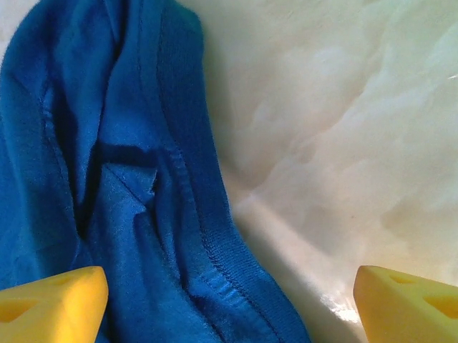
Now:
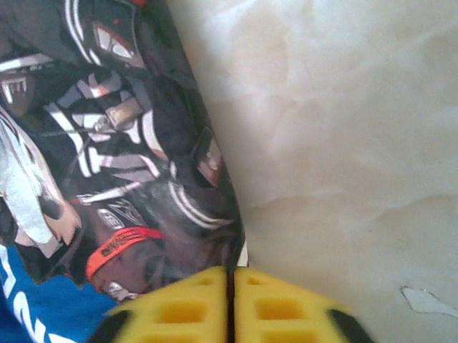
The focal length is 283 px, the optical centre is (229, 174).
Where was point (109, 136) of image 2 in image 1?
out of view
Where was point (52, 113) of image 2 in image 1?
out of view
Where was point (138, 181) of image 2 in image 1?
out of view
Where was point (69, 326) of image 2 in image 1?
out of view
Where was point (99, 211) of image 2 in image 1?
out of view
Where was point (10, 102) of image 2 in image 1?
out of view
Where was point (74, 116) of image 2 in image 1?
out of view
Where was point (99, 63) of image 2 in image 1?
out of view
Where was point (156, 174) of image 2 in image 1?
out of view
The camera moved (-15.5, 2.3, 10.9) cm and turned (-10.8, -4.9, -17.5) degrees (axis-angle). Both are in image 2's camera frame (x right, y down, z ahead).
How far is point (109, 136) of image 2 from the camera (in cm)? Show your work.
In image 1: out of view, so can't triangulate
Estimated depth ~ 9.4 cm
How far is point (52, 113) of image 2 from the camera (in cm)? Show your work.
In image 1: out of view, so can't triangulate
Estimated depth ~ 9.8 cm
